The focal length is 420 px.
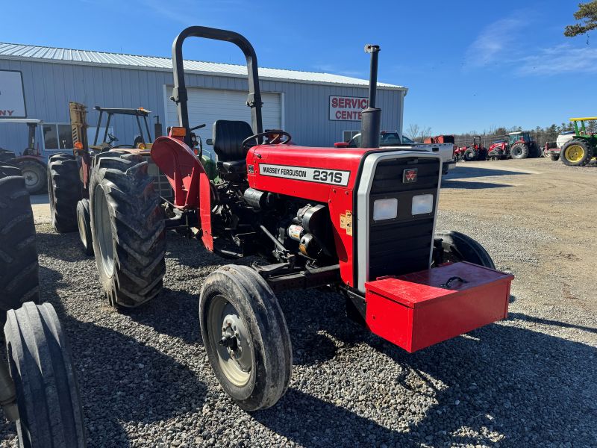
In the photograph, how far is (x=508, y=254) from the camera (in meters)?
5.64

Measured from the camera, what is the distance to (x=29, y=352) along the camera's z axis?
168cm

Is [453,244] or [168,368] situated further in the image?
[453,244]

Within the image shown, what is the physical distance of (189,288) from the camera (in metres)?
4.18

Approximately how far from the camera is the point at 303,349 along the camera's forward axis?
10.1 feet

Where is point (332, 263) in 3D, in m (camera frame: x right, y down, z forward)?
(0.24, 0.29, 2.98)

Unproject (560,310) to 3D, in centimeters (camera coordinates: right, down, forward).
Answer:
(240, 79, 381)

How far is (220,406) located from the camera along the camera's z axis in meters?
2.42

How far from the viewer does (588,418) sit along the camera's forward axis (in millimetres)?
2361

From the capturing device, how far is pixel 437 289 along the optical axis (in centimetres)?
233

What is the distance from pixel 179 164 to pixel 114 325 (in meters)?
1.84

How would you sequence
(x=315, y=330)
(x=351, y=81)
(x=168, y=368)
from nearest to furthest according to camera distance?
1. (x=168, y=368)
2. (x=315, y=330)
3. (x=351, y=81)

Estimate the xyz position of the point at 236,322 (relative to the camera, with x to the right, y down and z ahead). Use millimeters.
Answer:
(-366, 583, 2469)

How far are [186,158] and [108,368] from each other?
2.20 metres

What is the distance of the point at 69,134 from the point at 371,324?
13301 millimetres

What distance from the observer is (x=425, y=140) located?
79.6ft

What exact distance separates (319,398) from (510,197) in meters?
10.5

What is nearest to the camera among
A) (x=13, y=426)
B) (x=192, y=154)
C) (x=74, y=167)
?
(x=13, y=426)

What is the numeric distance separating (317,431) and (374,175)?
1.47m

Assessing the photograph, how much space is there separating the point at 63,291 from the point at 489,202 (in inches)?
373

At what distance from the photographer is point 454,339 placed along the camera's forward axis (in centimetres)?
321

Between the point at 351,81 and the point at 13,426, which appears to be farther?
the point at 351,81
